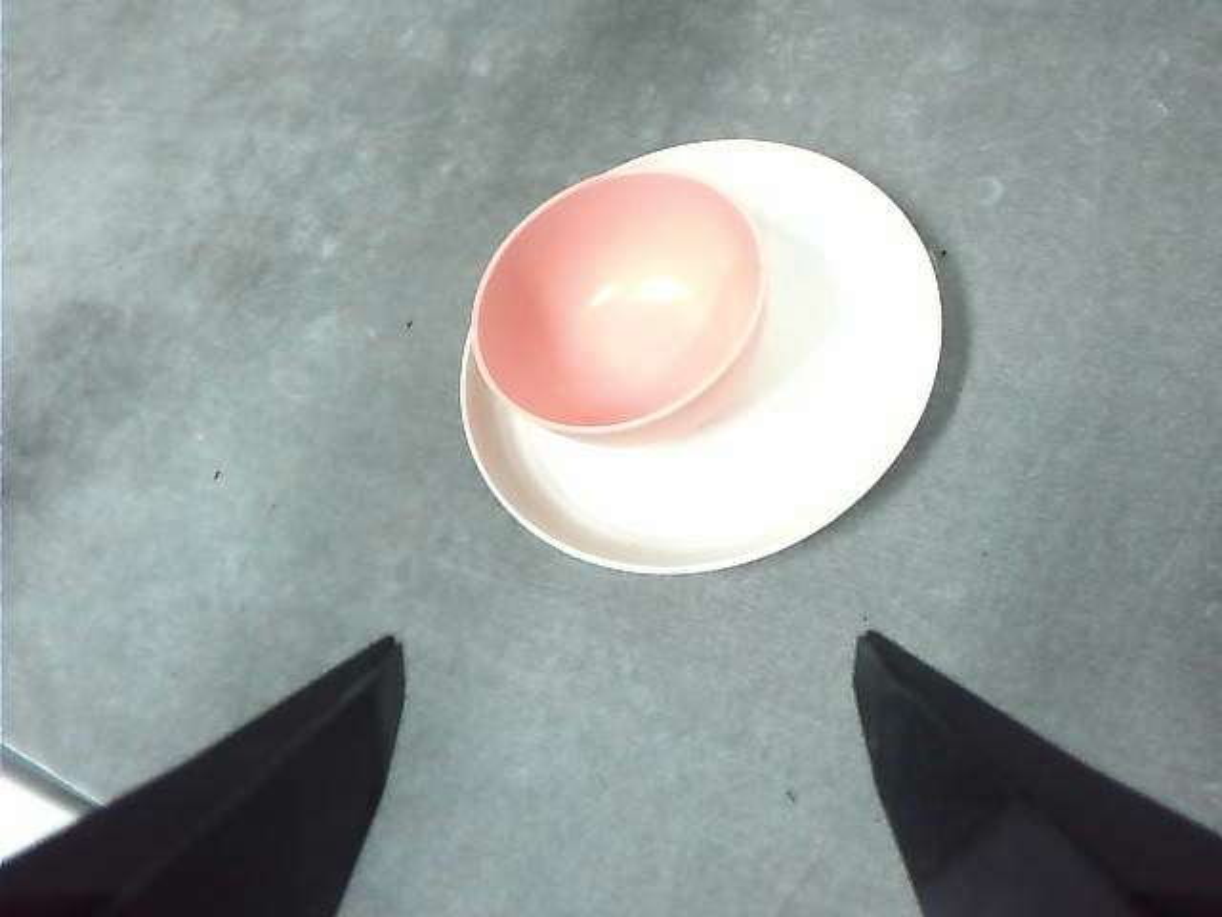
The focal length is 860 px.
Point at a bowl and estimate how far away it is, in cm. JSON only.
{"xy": [615, 295], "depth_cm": 39.7}
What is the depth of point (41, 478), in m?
0.472
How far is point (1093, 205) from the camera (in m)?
0.353
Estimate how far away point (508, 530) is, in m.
0.376
